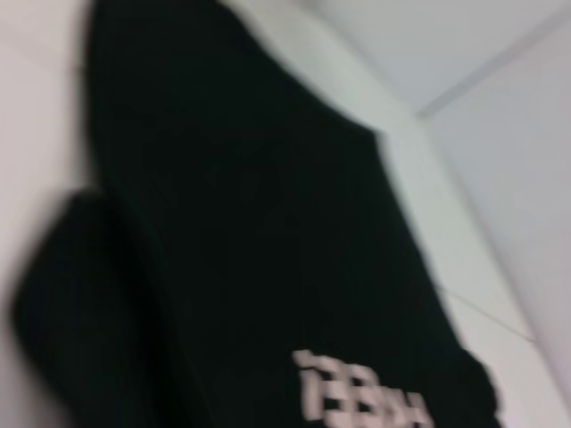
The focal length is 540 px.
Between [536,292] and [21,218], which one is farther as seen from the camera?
[536,292]

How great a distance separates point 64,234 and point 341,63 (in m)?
0.735

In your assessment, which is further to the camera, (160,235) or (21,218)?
(160,235)

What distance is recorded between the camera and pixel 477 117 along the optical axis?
1.216 m

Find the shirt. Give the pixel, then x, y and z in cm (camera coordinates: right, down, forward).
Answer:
[249,250], at (-2.2, 2.4, 39.8)

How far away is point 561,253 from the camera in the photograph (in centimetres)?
104.3

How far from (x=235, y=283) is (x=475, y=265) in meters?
0.680

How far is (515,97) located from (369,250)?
2.526 feet

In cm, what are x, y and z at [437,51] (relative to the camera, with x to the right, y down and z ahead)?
(33.0, -34.8, 114.3)

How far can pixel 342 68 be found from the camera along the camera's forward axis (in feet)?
2.980

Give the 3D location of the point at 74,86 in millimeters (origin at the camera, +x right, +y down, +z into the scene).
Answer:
(-129, -82, 345)

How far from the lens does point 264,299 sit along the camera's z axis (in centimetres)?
38.1

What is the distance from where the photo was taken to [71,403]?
23.1 cm

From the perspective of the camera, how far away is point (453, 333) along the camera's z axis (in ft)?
2.160

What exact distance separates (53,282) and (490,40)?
1111 mm

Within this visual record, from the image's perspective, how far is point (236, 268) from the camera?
373mm

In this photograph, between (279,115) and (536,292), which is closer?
(279,115)

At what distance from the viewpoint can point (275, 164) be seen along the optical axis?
512 mm
